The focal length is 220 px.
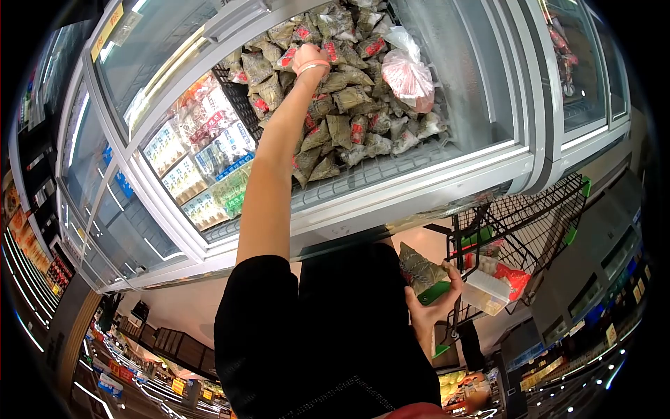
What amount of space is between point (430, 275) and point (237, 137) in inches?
23.52

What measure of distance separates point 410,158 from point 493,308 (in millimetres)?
552

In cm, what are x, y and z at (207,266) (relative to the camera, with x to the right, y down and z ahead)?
(-29.2, 13.5, 43.3)

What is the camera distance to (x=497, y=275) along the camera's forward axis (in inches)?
18.46

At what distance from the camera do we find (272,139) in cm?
27.6

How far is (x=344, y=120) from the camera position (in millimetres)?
541

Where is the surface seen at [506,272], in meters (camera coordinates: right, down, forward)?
(0.504, 0.180, 0.443)

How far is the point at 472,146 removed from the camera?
1.303 feet

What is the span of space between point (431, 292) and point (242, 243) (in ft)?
1.14

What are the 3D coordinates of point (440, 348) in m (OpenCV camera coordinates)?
(0.415, 0.528, 0.608)

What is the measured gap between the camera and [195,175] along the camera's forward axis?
2.094 ft

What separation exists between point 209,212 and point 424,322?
2.576 feet

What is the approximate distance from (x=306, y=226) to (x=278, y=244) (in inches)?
4.76

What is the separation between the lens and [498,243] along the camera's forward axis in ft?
1.67

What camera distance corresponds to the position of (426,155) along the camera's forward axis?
1.679ft

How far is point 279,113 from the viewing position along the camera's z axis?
29.5cm

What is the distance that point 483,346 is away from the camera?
11.732ft
